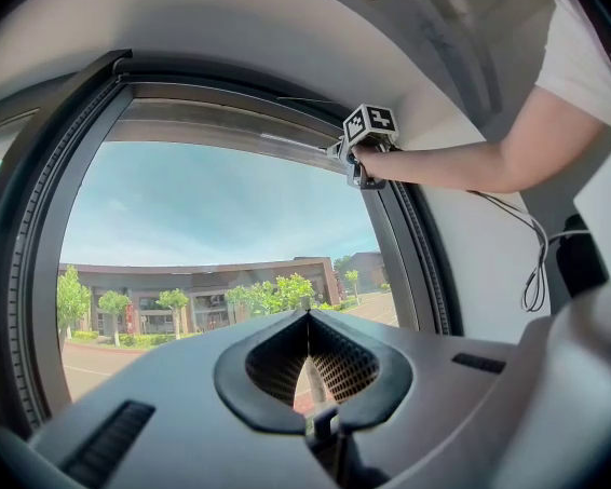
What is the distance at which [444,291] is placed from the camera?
362mm

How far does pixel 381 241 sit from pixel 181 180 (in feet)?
2.020

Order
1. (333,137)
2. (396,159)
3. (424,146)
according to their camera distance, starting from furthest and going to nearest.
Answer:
(333,137), (424,146), (396,159)

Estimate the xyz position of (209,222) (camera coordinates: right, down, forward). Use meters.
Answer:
(-0.220, -0.047, 0.341)

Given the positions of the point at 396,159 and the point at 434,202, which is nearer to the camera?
the point at 396,159

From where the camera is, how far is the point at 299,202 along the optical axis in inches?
18.15

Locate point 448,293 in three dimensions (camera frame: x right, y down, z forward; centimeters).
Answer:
(39.5, 14.2, 36.0)

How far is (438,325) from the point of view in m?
0.349

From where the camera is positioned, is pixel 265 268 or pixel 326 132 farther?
pixel 326 132

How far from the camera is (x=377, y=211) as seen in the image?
1.765 ft

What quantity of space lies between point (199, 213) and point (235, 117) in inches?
11.84

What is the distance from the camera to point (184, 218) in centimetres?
31.3

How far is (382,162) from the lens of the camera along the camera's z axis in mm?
268

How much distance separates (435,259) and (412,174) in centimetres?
28.4

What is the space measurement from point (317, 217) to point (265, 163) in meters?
0.224

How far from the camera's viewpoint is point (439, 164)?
0.656 ft

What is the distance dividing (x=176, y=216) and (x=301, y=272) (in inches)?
13.05

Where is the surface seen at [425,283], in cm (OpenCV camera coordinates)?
(33.0, 11.2, 38.6)

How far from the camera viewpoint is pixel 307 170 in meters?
0.495

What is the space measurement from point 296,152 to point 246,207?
259 millimetres

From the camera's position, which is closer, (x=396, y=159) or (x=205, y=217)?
(x=396, y=159)

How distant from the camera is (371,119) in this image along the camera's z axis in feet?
0.755

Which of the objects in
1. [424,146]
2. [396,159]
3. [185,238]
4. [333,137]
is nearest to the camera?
[396,159]
